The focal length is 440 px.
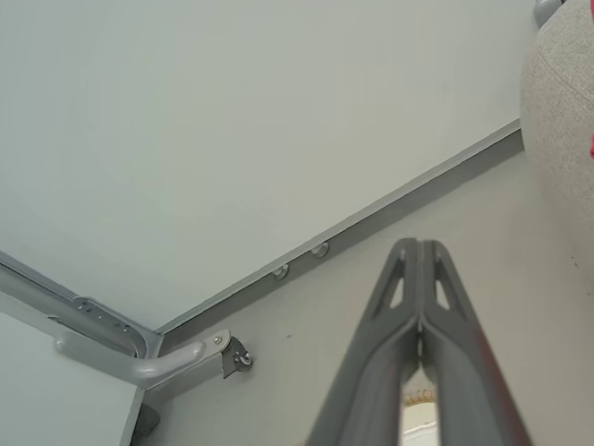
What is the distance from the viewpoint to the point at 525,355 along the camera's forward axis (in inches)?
20.66

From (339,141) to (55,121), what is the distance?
0.43 m

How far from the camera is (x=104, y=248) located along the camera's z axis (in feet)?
3.06

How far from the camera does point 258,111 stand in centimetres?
73.2

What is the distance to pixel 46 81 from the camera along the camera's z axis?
72.3 cm

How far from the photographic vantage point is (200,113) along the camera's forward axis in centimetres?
73.9

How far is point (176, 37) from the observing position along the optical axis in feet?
2.19

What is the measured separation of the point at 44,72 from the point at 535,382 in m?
0.79

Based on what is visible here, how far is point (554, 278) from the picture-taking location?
56.2 centimetres

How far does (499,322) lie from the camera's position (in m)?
0.58

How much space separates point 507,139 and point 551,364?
18.82 inches

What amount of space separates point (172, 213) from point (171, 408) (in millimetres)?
441

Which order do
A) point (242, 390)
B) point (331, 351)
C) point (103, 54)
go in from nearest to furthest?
point (103, 54)
point (331, 351)
point (242, 390)

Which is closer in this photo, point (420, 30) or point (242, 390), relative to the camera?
point (420, 30)

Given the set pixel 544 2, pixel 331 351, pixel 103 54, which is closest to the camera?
pixel 544 2

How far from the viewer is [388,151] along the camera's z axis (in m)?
0.76

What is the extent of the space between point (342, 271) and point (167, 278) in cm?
35.6

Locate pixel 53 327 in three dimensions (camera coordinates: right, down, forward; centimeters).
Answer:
(-43.5, 19.1, 90.1)

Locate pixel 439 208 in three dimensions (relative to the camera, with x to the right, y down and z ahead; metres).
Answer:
(0.273, -0.032, 0.824)

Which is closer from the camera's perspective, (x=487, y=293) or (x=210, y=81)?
(x=487, y=293)

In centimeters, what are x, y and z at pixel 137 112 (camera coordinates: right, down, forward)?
(-23.4, -16.7, 74.7)

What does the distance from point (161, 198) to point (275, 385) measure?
391mm
